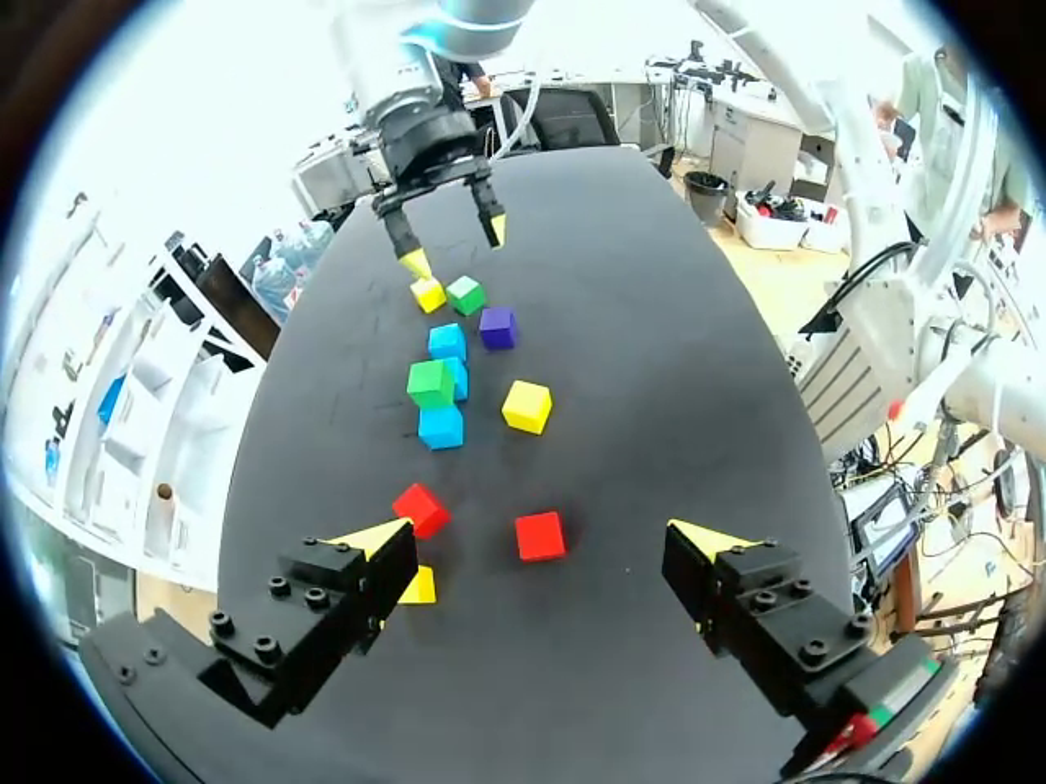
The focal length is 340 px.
Which object, the purple cube located at [499, 319] or the yellow cube located at [528, 404], has more distance to the camera?
The purple cube is the more distant one.
Am I right that the yellow cube located at [528, 404] is wider than 0.7 inches? Return a boolean.
true
